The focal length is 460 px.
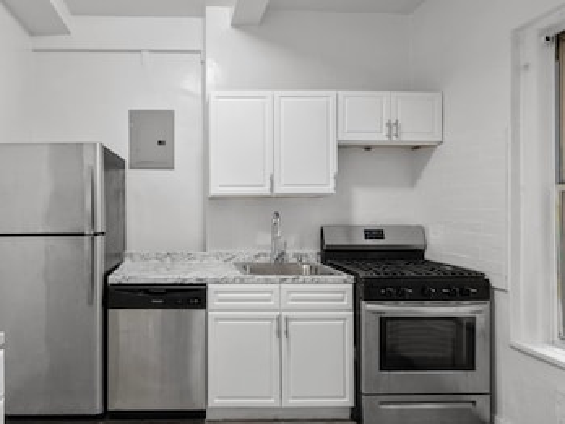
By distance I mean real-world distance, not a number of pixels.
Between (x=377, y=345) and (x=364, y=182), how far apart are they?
1316 mm

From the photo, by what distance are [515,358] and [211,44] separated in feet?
9.22

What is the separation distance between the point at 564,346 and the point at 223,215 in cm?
216

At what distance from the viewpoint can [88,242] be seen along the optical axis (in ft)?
8.61

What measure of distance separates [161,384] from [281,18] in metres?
2.79

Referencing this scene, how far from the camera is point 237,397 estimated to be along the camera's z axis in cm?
288

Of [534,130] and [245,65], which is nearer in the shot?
[534,130]

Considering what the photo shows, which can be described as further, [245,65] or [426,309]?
[245,65]

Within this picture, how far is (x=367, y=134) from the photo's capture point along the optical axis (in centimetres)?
345

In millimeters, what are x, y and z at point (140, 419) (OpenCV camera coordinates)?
(-889, 1292, 2784)

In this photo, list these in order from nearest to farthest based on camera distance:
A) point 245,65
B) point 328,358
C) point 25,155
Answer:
point 25,155
point 328,358
point 245,65

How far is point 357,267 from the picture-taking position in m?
3.30

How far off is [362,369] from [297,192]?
1211mm

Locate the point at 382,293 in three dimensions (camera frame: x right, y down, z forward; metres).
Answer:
(0.57, 0.48, 2.96)

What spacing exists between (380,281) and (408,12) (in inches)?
86.0

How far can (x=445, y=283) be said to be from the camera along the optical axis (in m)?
3.00

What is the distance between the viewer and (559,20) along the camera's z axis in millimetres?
2621

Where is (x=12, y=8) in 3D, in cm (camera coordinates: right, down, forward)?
(-187, -141, 289)

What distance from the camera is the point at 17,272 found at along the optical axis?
8.30 feet

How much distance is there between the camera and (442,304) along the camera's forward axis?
2.99 meters

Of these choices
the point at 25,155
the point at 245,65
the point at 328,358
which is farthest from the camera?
the point at 245,65

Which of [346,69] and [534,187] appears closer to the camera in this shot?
[534,187]

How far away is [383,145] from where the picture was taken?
3.66 meters
